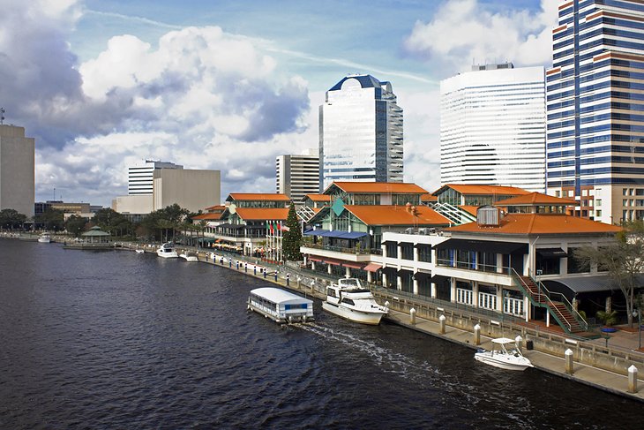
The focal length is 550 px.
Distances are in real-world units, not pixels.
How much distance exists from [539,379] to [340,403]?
644 inches

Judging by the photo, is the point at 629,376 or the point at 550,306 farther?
the point at 550,306

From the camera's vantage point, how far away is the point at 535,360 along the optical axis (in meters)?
47.0

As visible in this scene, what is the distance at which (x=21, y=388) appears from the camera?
46031mm

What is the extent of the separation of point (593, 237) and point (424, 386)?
2988cm

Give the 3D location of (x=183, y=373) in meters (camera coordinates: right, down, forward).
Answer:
(-12.47, 14.34, 49.78)

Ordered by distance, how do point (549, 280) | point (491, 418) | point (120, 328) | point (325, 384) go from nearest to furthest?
point (491, 418) < point (325, 384) < point (549, 280) < point (120, 328)

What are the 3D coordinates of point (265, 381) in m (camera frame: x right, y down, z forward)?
(-4.89, 14.34, 47.41)

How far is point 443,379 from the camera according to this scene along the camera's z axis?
46.2m

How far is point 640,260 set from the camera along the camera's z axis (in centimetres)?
5544

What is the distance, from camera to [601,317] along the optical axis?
180 feet

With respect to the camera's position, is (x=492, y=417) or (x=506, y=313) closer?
(x=492, y=417)

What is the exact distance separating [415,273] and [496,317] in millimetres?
19730

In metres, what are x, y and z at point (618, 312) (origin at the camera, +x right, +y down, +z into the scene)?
(31.70, 10.36, 58.88)

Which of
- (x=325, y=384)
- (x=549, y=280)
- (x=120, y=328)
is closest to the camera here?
(x=325, y=384)

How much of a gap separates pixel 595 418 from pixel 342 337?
28.6 m

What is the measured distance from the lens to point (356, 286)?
75562 mm

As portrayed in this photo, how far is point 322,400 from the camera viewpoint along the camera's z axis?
1697 inches

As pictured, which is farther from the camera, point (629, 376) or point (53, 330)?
point (53, 330)

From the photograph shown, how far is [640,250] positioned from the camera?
53531 millimetres

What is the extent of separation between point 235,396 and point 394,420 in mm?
13055

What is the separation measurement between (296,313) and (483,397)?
1211 inches

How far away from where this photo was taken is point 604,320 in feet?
181
